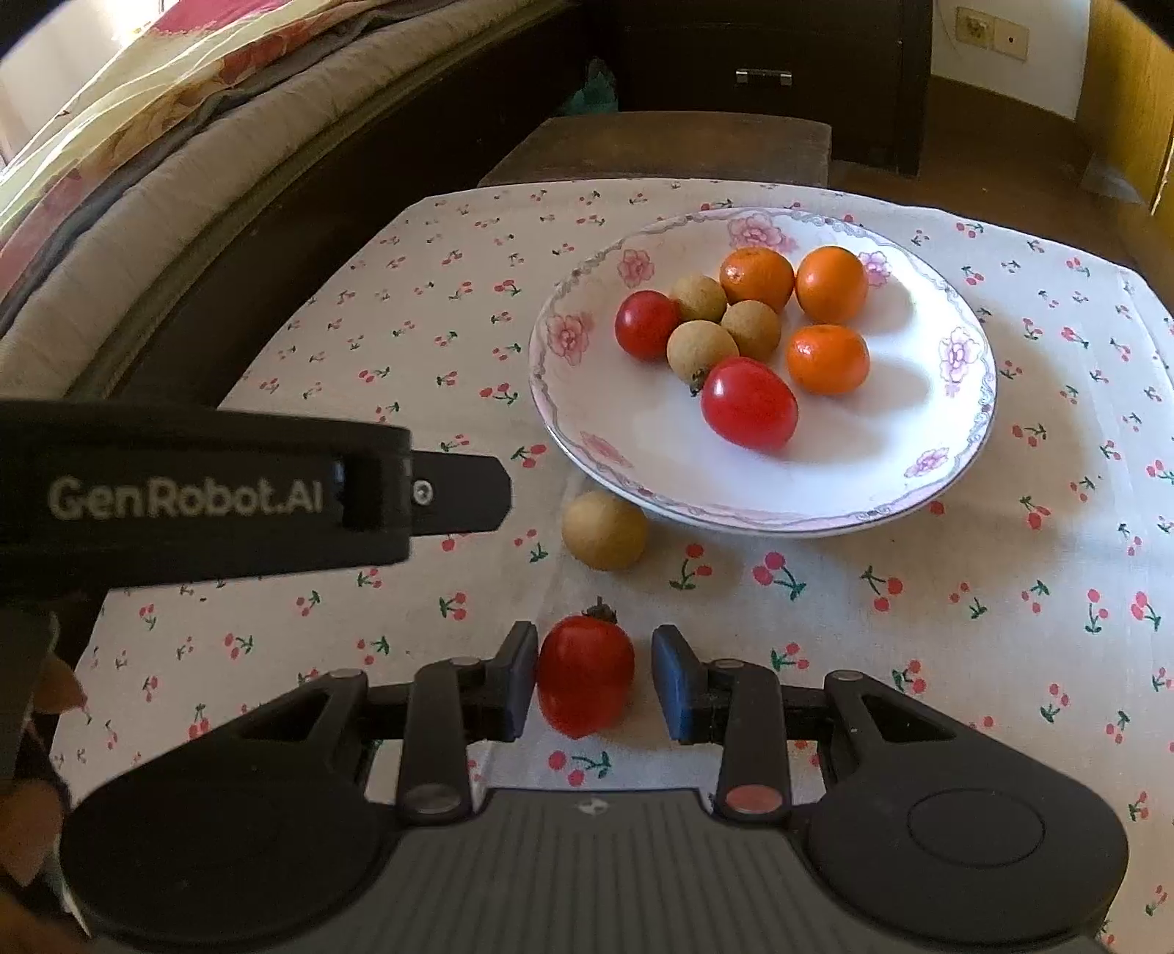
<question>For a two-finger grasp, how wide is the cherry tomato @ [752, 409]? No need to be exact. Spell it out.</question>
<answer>Three centimetres</answer>
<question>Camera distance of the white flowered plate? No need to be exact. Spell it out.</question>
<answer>Eighteen centimetres</answer>
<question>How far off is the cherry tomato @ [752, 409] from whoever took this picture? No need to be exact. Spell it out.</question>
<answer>Eighteen centimetres</answer>
